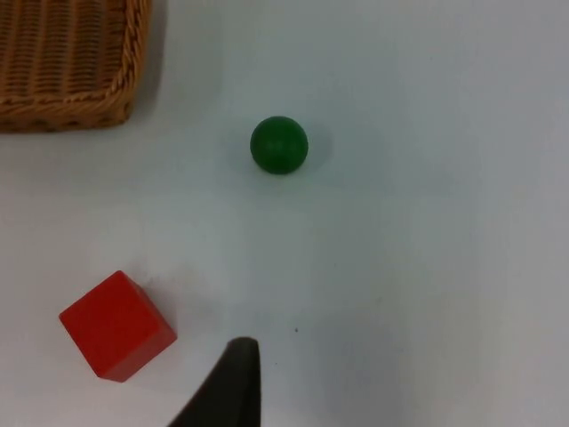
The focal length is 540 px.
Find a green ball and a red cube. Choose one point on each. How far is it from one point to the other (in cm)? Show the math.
Green ball: at (278, 143), depth ≈ 39.5 cm
Red cube: at (117, 326), depth ≈ 33.9 cm
Difference in the image plane ≈ 15.8 cm
Depth difference = 39.5 - 33.9 = 5.6 cm
Distance = √(difference in the image plane² + depth difference²) = √(15.8² + 5.6²) = 16.8 cm
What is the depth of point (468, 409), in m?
0.364
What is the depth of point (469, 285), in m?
0.393
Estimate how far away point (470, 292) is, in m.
0.391
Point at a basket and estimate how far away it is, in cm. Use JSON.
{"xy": [72, 62], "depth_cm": 44.2}
